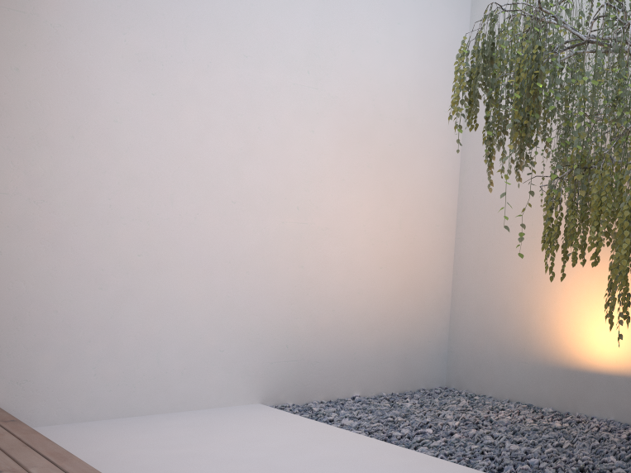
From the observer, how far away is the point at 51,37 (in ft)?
13.4

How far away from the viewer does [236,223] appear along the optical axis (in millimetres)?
4525

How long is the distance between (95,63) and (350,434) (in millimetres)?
2333

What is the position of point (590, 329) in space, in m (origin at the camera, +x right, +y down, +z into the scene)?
(1.70, 0.59, 4.15)

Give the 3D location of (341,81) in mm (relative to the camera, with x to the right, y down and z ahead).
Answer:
(161, -1036, 4885)

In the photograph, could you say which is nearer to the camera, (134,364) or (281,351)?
(134,364)

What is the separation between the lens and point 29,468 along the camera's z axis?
268 cm

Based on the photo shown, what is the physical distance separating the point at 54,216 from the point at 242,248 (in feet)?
3.13

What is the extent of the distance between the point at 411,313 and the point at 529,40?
271 centimetres

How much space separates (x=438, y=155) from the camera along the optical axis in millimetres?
5300

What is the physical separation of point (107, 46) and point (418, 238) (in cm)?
226

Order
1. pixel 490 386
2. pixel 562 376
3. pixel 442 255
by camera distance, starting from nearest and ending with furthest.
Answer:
pixel 562 376 → pixel 490 386 → pixel 442 255

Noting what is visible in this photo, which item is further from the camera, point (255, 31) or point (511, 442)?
point (255, 31)

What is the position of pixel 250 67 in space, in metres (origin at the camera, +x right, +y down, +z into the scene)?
(-0.37, -1.02, 4.58)

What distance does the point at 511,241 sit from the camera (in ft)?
15.9

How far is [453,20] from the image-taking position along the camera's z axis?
17.6 feet

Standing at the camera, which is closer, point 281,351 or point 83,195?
point 83,195

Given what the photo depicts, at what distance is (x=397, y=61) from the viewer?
511 centimetres

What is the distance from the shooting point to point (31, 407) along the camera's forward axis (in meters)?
4.02

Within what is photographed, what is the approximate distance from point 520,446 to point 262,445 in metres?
1.23

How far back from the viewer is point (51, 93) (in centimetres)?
407

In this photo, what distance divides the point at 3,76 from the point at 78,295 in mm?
1099

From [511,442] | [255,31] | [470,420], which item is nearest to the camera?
[511,442]
